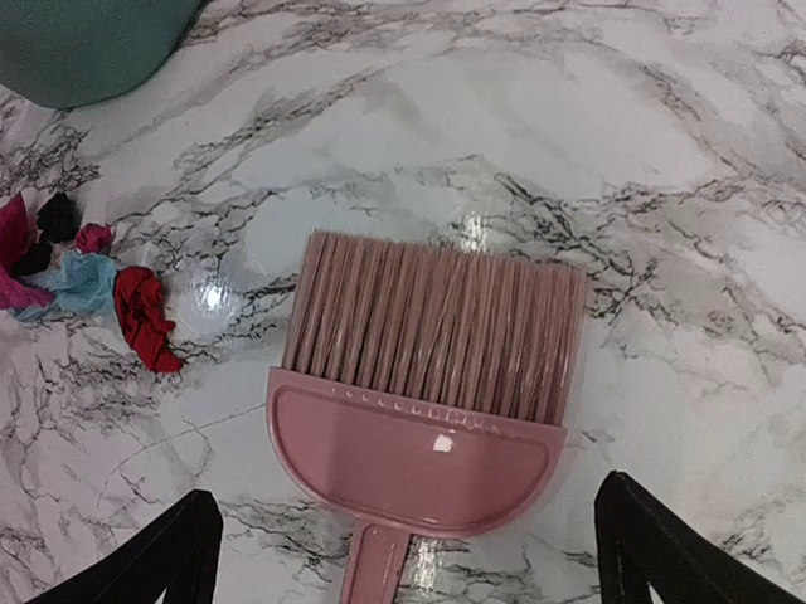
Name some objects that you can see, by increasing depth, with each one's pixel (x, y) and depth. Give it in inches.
pink brush: [422, 390], 6.5 in
blue crumpled paper: [82, 283], 7.8 in
pink crumpled paper: [92, 238], 8.4 in

